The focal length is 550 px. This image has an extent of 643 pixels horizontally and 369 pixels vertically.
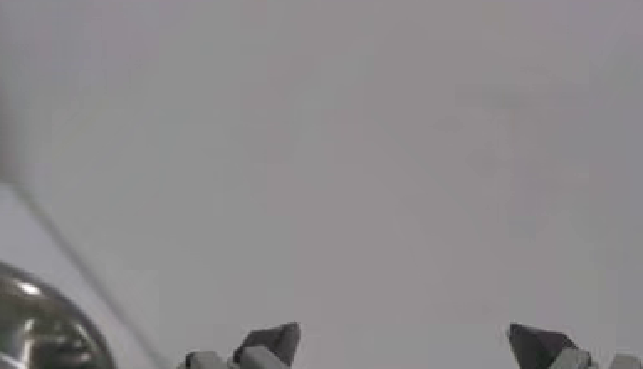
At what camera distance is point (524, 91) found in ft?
1.242

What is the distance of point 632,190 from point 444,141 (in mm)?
141

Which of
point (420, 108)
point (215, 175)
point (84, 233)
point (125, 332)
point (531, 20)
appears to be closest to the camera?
point (531, 20)

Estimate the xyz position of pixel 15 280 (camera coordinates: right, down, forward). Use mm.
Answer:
(-208, 67, 397)

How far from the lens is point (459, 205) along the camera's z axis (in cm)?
41.6

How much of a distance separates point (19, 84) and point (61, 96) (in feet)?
0.399

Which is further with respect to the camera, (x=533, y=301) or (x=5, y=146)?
(x=5, y=146)

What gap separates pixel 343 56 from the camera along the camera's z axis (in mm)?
481

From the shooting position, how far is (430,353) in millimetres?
440

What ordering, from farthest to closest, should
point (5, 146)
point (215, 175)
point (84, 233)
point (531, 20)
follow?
point (5, 146), point (84, 233), point (215, 175), point (531, 20)

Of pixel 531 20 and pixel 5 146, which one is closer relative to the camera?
pixel 531 20

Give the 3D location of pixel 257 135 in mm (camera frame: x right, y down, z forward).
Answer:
(-61, -48, 555)

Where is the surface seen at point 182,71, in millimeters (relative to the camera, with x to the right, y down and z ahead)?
(-150, -123, 625)

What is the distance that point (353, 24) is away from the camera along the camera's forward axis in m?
0.471

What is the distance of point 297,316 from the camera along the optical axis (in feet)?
1.752

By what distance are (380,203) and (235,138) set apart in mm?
187

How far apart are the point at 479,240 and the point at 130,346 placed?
1.528 feet

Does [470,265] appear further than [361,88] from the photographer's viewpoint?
No

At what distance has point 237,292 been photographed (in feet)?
1.930

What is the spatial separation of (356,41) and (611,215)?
24.9 cm

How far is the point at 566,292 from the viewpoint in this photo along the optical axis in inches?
14.39

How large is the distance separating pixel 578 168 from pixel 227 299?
0.389 m

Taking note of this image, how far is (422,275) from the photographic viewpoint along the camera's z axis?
1.447 ft
